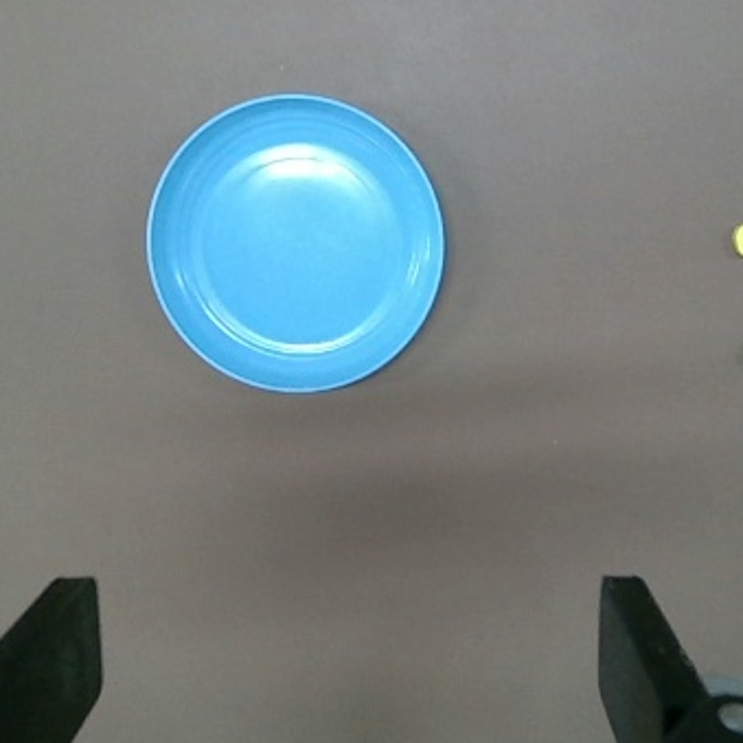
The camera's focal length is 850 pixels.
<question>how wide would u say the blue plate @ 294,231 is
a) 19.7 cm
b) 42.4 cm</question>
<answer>a) 19.7 cm</answer>
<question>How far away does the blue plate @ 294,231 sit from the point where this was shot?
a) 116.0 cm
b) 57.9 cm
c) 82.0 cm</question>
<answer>b) 57.9 cm</answer>
